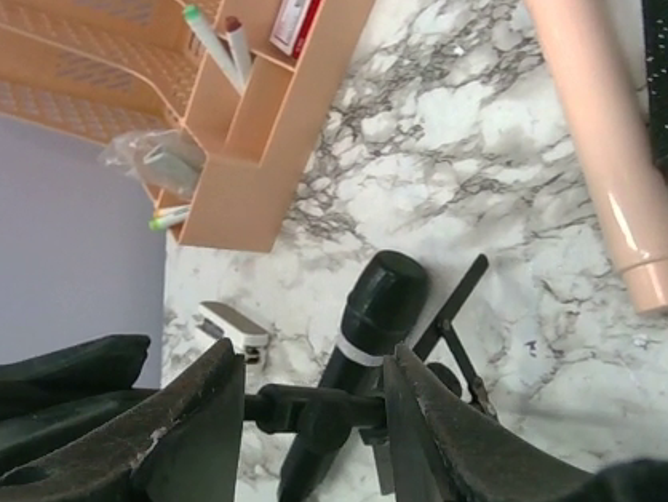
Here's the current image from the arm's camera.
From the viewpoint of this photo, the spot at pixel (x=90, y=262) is 75.6 cm away.
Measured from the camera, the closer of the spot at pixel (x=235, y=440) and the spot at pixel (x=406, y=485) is the spot at pixel (x=406, y=485).
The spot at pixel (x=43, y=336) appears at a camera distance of 71.8 cm.
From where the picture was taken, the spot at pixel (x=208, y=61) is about 50.9 cm away.
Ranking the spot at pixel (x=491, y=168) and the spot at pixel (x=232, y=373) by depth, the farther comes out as the spot at pixel (x=491, y=168).
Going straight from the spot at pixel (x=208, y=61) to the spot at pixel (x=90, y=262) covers 35.5 cm.
